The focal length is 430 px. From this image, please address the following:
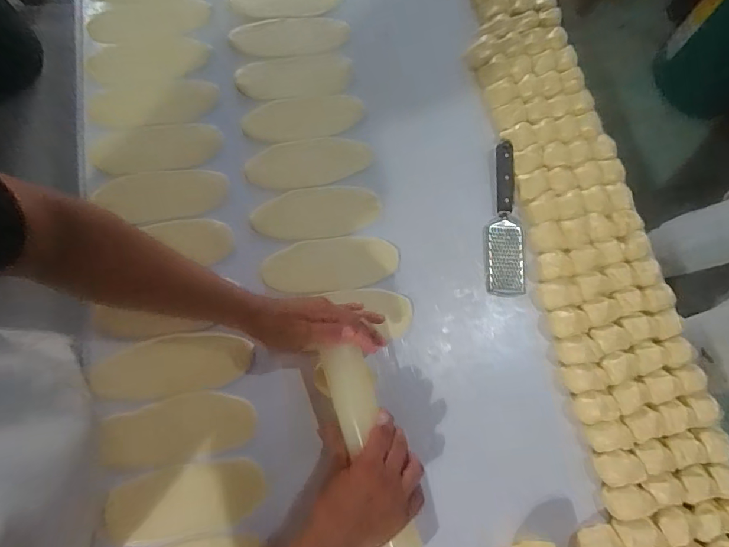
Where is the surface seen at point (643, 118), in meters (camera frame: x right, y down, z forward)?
(1.096, -0.610, 1.685)

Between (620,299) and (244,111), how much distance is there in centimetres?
61.1

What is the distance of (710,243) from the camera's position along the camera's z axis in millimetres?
1031

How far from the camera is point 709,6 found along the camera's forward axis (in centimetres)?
140.7

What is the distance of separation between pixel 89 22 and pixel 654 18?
214.1cm

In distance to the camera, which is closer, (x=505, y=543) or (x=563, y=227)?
(x=505, y=543)

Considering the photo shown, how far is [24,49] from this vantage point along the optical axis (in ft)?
5.066

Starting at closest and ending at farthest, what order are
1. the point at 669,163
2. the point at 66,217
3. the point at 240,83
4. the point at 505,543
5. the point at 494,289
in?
the point at 66,217, the point at 505,543, the point at 494,289, the point at 240,83, the point at 669,163

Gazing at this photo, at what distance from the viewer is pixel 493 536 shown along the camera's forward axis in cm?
51.5

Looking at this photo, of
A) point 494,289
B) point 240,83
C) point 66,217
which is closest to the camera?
point 66,217

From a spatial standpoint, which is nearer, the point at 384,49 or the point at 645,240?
the point at 645,240

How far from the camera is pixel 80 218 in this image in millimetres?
405

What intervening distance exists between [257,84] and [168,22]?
20.8 cm

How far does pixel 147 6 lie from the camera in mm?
727

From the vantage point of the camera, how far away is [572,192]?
62.7cm

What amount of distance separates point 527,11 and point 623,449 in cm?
68.3

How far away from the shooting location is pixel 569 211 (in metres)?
0.619

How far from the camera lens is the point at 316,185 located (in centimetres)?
63.5

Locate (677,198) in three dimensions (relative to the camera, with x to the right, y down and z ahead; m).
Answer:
(1.277, -0.305, 1.745)

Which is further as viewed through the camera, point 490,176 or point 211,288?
point 490,176

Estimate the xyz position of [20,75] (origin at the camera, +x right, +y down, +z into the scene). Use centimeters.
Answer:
(-128.7, -74.0, 160.4)

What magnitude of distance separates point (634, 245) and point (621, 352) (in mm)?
159

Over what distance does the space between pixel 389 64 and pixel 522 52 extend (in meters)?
0.216
